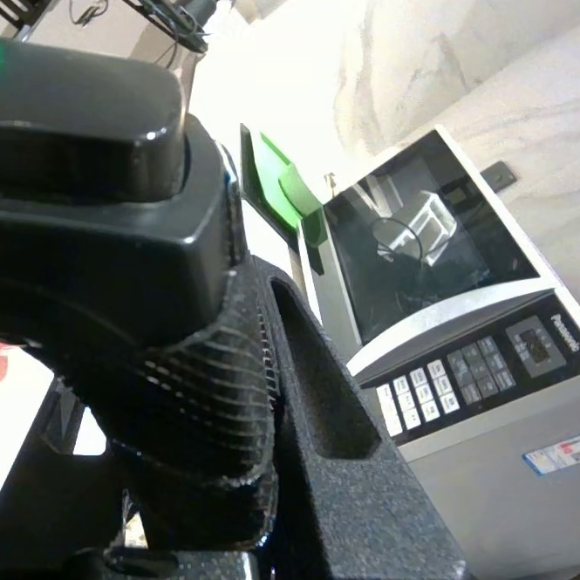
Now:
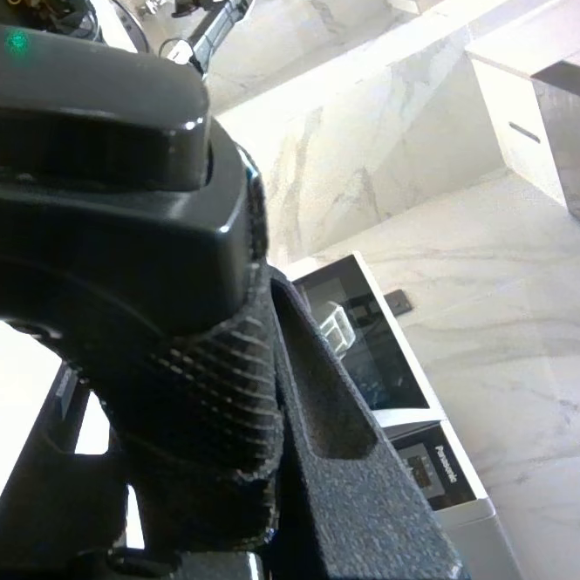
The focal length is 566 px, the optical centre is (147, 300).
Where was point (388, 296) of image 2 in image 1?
[486, 171]
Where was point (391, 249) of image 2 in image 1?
[484, 118]
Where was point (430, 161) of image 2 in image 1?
[522, 8]
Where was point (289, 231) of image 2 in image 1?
[365, 123]
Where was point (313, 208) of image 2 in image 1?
[389, 92]
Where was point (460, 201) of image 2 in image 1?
[564, 46]
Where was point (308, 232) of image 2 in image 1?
[387, 119]
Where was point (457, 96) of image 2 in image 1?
out of view
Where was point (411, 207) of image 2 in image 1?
[504, 66]
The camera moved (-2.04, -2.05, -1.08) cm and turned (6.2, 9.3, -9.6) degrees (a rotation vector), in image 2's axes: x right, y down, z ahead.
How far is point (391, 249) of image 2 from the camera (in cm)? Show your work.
In image 1: (484, 118)
Lens distortion: small
Without the rotation = (484, 118) rotated by (-6.2, -9.3, 9.6) degrees = (382, 240)
Parallax in x = 382 - 391 = -9 px, too small to triangulate
Depth ≈ 142.4 cm
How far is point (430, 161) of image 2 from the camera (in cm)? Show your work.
In image 1: (522, 8)
Lens distortion: small
Without the rotation = (522, 8) rotated by (-6.2, -9.3, 9.6) degrees = (422, 153)
Parallax in x = 422 - 430 = -8 px, too small to triangulate
Depth ≈ 144.0 cm
